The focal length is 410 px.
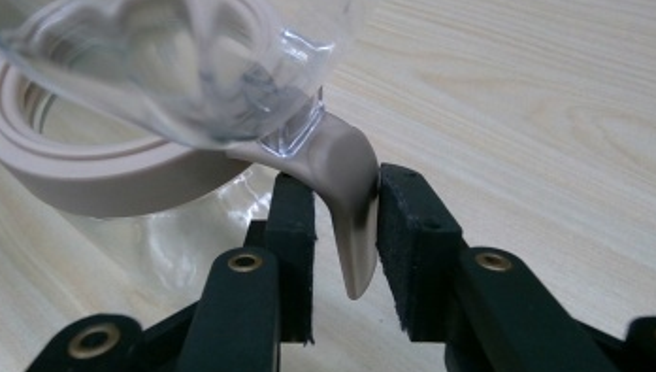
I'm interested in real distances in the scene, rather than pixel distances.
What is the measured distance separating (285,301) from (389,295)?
9.3 cm

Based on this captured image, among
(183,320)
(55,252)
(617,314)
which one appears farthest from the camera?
(55,252)

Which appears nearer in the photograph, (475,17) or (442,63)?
(442,63)

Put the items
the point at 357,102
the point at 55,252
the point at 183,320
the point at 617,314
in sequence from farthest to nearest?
the point at 357,102
the point at 55,252
the point at 617,314
the point at 183,320

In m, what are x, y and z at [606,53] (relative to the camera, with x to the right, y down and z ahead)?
(0.157, -0.075, 0.235)

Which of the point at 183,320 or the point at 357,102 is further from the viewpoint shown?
the point at 357,102

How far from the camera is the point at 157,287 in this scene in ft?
0.542

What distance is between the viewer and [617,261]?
0.543ft

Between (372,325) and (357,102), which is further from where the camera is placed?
(357,102)

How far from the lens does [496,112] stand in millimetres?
213

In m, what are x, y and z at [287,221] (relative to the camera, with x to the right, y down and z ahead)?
(-0.008, 0.007, 0.076)

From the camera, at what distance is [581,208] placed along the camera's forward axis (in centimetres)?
17.9

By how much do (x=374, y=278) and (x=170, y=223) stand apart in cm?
9.3

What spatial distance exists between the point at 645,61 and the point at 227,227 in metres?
0.241

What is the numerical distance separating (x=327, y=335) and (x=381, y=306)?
2.3 cm

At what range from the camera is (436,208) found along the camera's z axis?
3.20 inches

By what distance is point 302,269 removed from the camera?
74 millimetres

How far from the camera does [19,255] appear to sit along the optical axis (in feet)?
0.575

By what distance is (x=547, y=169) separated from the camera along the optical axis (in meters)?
0.191

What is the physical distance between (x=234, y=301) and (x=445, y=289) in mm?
38

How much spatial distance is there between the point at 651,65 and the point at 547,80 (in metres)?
0.058

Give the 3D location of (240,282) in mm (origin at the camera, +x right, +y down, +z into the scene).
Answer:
(-14, 15, 65)

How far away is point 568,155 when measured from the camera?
0.195 meters
